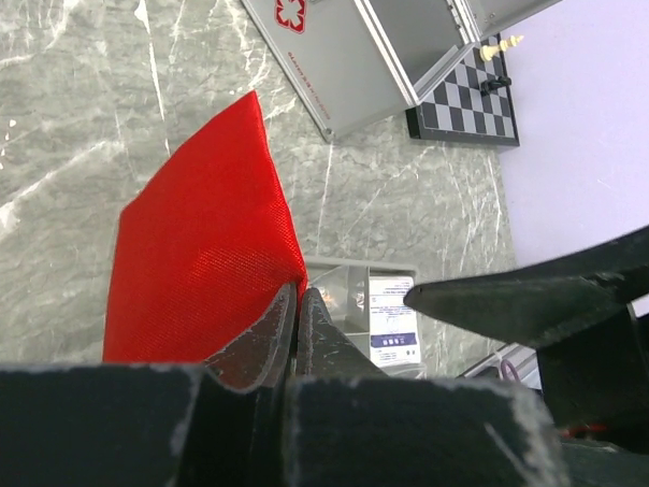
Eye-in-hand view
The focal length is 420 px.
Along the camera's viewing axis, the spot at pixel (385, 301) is 0.445 meters out.
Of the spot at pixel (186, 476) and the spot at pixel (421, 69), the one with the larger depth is the spot at pixel (421, 69).
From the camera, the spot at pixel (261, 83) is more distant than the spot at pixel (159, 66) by 0.068 meters.
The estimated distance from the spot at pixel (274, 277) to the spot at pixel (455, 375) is 0.489 meters.
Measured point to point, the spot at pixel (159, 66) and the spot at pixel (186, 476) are 0.364 meters apart.
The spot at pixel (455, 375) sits 0.573 meters from the camera.
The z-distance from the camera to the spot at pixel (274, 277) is 0.158 meters.
